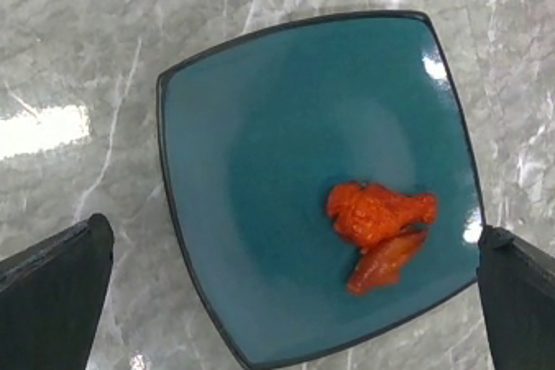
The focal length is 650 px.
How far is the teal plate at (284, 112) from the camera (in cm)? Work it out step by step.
Actual span ~ 18.6 cm
Opposite edges: (276, 26), (367, 337)
Span in the image = sqrt((367 - 276)**2 + (337 - 26)**2) = 324 px
Depth = focal length * actual span / span in the image = 650 * 18.6 / 324 = 37.3 cm
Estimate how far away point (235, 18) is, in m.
0.370
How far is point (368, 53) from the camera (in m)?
0.378
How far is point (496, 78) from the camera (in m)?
0.435
